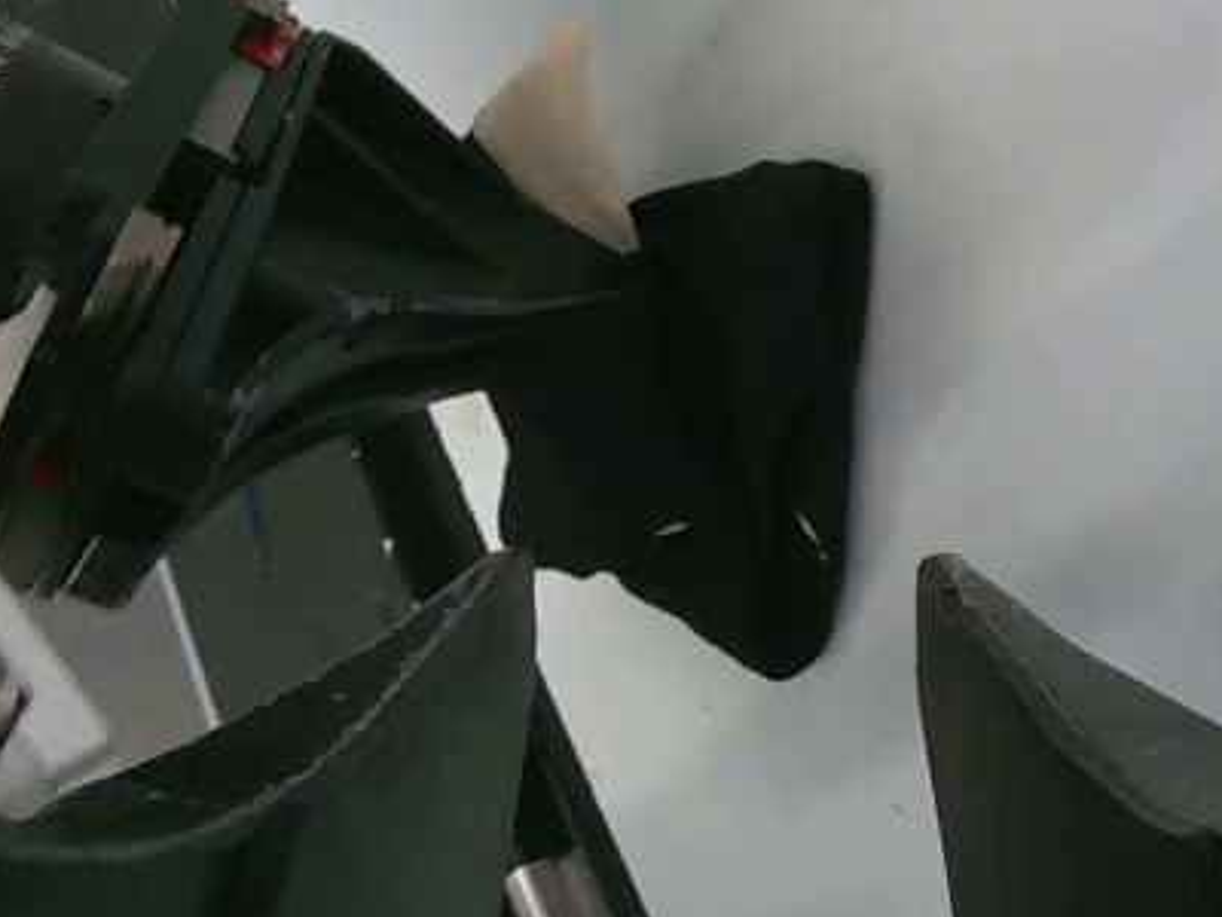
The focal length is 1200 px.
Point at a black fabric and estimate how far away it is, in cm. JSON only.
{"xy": [679, 414], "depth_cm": 24.6}
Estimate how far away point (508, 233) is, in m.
0.248
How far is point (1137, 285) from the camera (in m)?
0.206
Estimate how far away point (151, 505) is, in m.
0.184
